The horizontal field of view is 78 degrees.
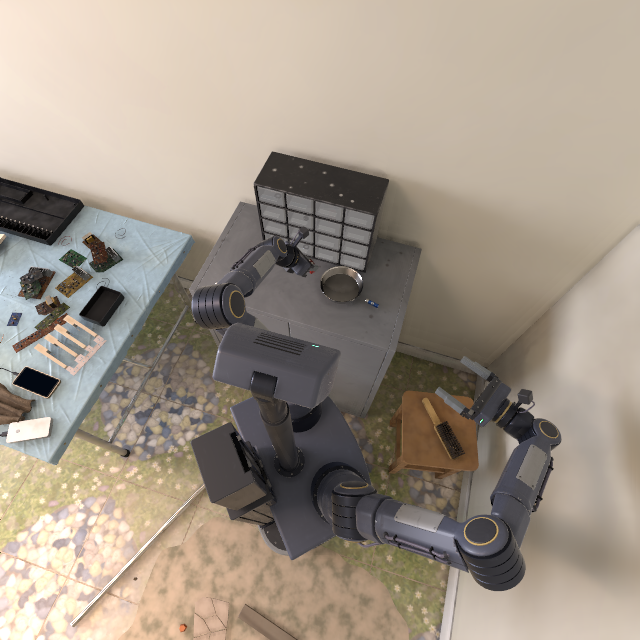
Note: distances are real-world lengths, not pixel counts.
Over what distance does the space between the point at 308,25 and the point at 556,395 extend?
1.323m

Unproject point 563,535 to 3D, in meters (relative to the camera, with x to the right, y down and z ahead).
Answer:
(0.658, 0.583, 1.063)

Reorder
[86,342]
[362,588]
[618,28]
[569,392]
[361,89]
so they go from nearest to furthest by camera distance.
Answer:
1. [618,28]
2. [361,89]
3. [569,392]
4. [86,342]
5. [362,588]

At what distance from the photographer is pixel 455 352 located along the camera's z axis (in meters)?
2.100

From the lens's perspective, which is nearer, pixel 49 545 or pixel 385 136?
pixel 385 136

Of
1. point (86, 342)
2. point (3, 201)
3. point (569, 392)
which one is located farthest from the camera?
point (3, 201)

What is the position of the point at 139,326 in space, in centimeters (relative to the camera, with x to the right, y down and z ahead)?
(-73.2, 2.6, 159.5)

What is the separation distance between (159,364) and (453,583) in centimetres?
179.3

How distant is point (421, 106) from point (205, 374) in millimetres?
1697

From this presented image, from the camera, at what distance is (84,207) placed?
1.857 metres

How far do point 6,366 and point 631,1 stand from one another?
6.786 feet

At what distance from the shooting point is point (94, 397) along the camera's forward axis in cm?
144.8

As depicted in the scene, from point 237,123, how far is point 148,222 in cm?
91.6

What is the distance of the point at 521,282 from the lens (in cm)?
149.4

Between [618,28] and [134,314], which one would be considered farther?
[134,314]

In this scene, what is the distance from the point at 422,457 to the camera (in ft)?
5.132

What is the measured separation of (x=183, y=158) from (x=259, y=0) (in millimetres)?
683

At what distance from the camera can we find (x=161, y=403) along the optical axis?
6.907 feet

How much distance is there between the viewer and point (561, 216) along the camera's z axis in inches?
47.18

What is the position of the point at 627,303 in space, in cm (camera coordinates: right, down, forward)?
(84.8, -4.5, 108.3)

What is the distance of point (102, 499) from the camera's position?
1.880 metres

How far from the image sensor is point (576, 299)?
4.505 feet
